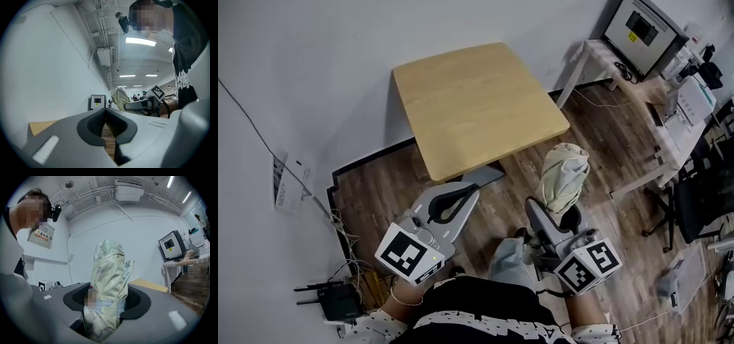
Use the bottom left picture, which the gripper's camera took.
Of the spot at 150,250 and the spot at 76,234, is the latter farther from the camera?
yep

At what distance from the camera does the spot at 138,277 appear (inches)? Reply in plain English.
Estimated at 30.9 inches.

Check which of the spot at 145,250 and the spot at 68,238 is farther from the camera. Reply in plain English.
The spot at 68,238 is the farther one.

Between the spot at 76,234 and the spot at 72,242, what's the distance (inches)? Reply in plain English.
About 9.7 inches apart.

